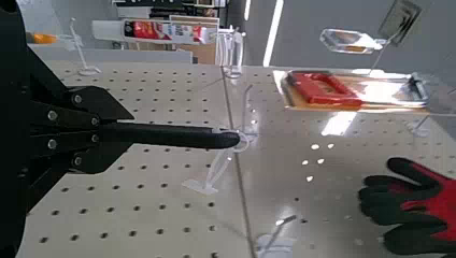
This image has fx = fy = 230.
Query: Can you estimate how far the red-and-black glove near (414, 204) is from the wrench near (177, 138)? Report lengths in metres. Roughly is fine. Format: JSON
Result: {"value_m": 0.23}
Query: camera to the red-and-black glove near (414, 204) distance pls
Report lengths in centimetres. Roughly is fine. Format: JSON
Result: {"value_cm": 22}
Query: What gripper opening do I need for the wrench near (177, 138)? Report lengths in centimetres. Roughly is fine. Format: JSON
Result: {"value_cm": 1}
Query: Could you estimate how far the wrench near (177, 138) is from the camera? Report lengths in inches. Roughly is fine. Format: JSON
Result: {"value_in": 4}
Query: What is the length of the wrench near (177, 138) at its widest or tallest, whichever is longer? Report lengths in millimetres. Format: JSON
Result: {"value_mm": 70}
